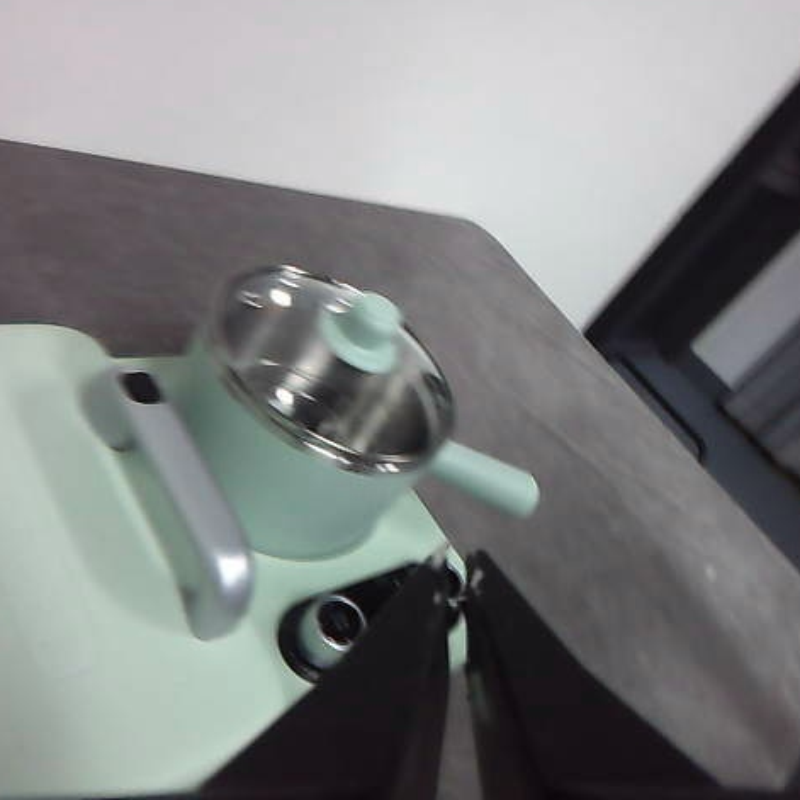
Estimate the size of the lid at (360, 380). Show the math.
Actual size ~ 15.4 cm
Endpoints: (215, 311), (451, 424)
Size in the image = sqrt((451 - 215)**2 + (424 - 311)**2) = 262 px
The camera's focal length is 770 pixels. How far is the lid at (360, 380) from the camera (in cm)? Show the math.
Distance = focal length * actual size / size in the image = 770 * 15.4 / 262 = 45.3 cm
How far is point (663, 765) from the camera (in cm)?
6.9
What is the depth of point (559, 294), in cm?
152.0
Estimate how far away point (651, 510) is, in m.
0.840
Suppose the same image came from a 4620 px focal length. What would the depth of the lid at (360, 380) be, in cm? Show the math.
Distance = focal length * actual size / size in the image = 4620 * 15.4 / 262 = 271.6 cm
